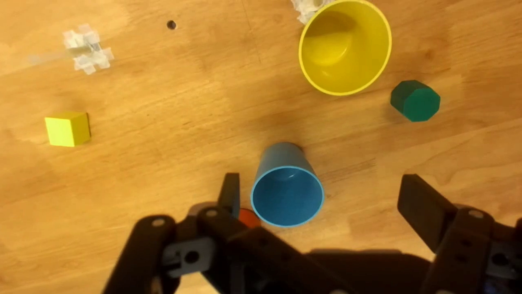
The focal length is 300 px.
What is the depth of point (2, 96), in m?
0.351
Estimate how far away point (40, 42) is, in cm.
32.5
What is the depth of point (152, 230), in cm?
10.2
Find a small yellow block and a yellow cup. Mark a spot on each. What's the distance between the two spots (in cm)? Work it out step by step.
Small yellow block: pixel (67, 129), depth ~ 33.9 cm
Yellow cup: pixel (346, 46), depth ~ 32.0 cm
Difference across the image ~ 32.2 cm
Depth difference = 33.9 - 32.0 = 1.9 cm
Straight-line distance = sqrt(difference across the image**2 + depth difference**2) = sqrt(32.2**2 + 1.9**2) = 32.3 cm
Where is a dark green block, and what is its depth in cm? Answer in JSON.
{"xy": [416, 101], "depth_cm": 31.2}
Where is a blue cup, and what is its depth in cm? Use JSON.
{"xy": [287, 196], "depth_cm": 36.0}
